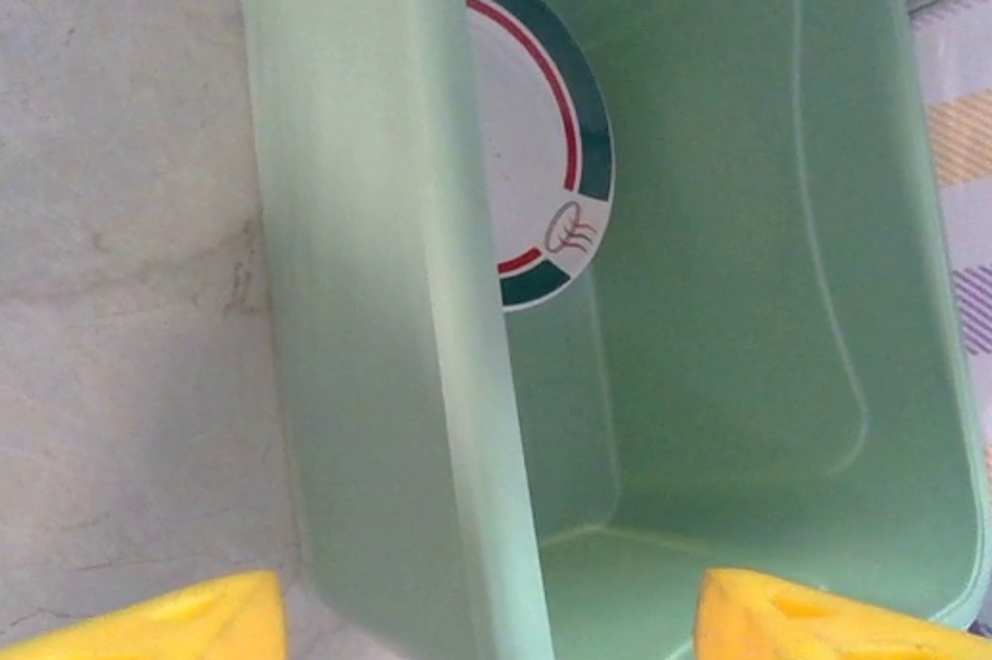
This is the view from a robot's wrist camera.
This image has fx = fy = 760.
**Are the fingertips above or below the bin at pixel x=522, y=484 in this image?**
In the image, the fingertips are below the bin at pixel x=522, y=484.

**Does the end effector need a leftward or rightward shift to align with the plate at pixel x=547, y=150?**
My answer: right.

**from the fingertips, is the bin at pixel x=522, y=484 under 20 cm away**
yes

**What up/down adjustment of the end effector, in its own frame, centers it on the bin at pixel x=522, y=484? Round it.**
Move the gripper 4 cm down.

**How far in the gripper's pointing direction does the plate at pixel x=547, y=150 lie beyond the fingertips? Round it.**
About 34 cm along the axis.

